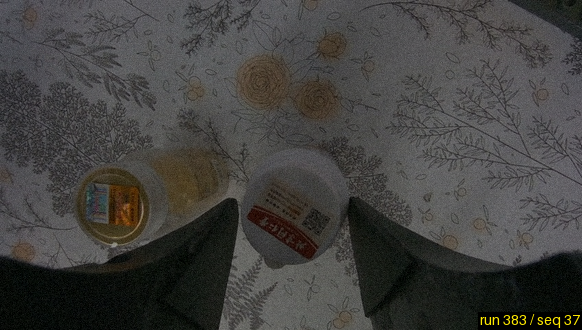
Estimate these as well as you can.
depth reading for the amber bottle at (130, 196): 132 mm.
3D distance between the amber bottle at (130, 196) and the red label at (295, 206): 76 mm.
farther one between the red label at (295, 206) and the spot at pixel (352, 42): The spot at pixel (352, 42).
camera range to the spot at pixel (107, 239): 136 mm.
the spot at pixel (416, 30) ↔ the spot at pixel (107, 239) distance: 223 mm.
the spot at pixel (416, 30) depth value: 203 mm.
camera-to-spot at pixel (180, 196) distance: 155 mm.
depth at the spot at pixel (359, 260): 124 mm.
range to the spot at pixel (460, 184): 209 mm.
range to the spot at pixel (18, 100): 237 mm.
